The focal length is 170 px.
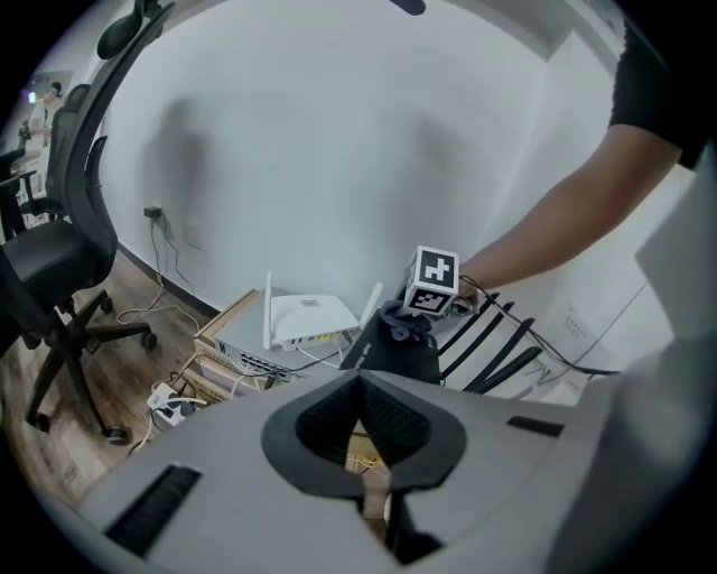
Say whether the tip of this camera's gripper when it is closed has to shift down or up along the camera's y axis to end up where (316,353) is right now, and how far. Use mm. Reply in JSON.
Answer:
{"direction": "down", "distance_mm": 68}

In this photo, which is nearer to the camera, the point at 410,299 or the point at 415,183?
the point at 410,299

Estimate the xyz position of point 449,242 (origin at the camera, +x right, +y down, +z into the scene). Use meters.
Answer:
(0.228, -0.110, 0.383)

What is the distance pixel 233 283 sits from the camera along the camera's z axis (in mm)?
510

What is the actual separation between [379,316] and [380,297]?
0.087 metres

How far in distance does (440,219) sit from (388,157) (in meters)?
0.184

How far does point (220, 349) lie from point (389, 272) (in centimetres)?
41.1

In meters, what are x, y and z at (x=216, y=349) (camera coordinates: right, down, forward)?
(-0.259, 0.114, 0.248)

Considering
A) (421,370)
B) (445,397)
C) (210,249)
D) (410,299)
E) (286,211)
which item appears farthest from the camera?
(210,249)

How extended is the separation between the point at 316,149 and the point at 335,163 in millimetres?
56

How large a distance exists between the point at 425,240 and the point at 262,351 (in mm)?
416

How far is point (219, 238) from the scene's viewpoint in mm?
440

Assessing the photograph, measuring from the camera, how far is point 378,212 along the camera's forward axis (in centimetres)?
37.3

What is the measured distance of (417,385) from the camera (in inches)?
3.34

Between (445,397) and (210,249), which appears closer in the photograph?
(445,397)

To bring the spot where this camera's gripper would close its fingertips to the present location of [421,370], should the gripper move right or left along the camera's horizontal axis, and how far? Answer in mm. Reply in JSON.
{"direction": "right", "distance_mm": 111}

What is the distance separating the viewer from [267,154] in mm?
324

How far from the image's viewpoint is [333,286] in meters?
0.477

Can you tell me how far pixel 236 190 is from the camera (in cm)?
37.0

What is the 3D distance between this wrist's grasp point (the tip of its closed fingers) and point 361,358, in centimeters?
16.7

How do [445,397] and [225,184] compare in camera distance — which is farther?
[225,184]

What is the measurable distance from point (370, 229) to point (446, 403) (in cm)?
38.3

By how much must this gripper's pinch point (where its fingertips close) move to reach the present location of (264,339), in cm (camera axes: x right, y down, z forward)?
(-15.6, 3.0, 13.5)

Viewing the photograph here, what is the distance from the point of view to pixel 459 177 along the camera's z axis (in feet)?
1.018

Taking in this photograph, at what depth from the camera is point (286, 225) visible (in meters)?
0.409

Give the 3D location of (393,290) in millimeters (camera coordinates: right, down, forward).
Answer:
(99, 11, 460)

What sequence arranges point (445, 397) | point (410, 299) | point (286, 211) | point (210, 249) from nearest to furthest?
point (445, 397) → point (410, 299) → point (286, 211) → point (210, 249)
